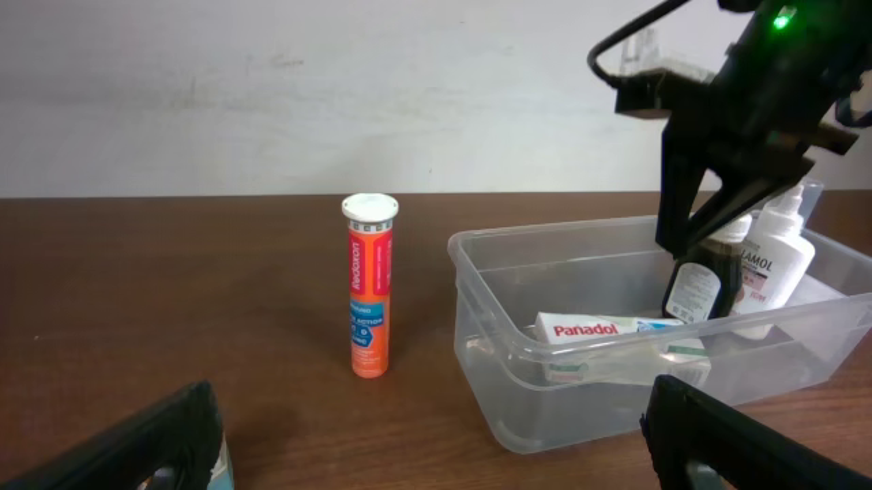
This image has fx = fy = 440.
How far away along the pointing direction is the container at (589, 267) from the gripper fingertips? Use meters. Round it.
It's 0.27 m.
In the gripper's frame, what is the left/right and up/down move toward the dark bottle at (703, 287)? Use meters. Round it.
To line the gripper up with the dark bottle at (703, 287) in its own frame, it should move 0.22 m right and 0.12 m down.
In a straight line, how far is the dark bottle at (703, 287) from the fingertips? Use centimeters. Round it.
The fingertips are 35 cm from the dark bottle at (703, 287).
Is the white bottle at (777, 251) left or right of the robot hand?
Right, that's it.
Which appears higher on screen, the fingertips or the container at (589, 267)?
In the picture, the container at (589, 267) appears higher than the fingertips.
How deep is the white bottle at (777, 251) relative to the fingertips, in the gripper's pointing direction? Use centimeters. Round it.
Something like 25 cm.
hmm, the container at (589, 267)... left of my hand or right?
Right, judging by the image.
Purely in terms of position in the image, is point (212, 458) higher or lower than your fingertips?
Point (212, 458) is lower in the image.
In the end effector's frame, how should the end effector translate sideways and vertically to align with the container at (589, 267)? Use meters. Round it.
The in-plane displacement from the gripper axis to the container at (589, 267) amounts to 0.13 m right and 0.12 m down.
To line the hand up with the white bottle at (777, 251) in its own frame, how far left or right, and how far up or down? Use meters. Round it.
Aligning the claw with the white bottle at (777, 251) in gripper coordinates takes 0.28 m right and 0.09 m down.
